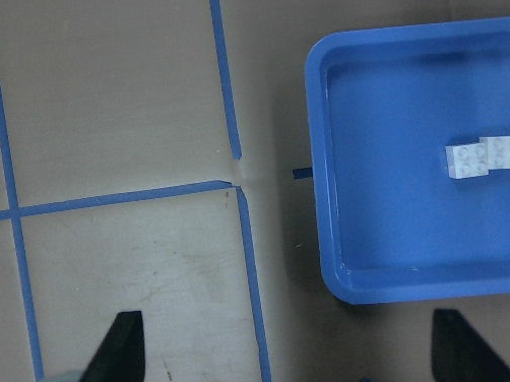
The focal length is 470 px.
how far in front of the tool tip is the block seen at <466, 158>, along the approach
308 mm
Across and up/down, how far is the block seen at <466, 158> from where the TCP is pointing?
right: 195 mm; up: 10 mm
